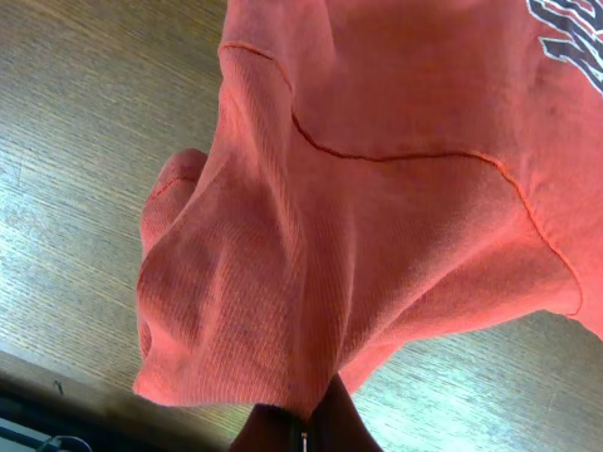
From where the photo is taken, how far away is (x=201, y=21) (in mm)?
201

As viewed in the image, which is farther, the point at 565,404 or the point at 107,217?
the point at 565,404

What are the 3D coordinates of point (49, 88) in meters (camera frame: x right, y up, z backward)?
(-0.129, 0.070, -0.209)

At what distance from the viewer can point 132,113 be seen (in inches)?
8.36

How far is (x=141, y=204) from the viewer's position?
0.738 ft

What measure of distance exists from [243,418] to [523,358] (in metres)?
0.18

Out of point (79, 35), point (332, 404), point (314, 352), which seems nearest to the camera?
point (332, 404)

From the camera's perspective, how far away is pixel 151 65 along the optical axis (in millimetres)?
206

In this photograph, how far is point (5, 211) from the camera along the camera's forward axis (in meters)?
0.23

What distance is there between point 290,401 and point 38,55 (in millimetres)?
221

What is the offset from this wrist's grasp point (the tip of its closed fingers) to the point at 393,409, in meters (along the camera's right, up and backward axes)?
(0.058, -0.084, -0.164)

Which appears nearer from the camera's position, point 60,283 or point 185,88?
point 185,88

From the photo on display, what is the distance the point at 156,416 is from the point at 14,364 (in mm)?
92

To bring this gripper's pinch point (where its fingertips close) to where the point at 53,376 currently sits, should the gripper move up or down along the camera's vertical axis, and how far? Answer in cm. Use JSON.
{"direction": "down", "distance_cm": 5.9}

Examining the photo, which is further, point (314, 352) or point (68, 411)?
point (68, 411)

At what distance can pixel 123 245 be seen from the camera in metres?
0.23

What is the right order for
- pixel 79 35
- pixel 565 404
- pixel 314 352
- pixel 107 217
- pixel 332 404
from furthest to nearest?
pixel 565 404
pixel 107 217
pixel 79 35
pixel 314 352
pixel 332 404

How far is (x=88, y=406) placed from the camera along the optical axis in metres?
0.26

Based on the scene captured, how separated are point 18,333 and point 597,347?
1.160 feet

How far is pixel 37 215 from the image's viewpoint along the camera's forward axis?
0.743ft

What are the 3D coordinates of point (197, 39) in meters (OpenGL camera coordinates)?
(-0.051, 0.093, -0.203)

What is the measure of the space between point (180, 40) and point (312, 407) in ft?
0.63

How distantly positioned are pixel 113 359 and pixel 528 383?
0.851 feet

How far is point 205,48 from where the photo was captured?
0.669 ft

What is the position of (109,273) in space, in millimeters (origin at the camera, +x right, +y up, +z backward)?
(-110, -27, -235)

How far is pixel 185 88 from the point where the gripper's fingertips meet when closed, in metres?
0.17

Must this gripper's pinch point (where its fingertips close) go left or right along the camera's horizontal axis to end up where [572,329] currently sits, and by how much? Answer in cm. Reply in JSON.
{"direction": "right", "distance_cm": 16.5}
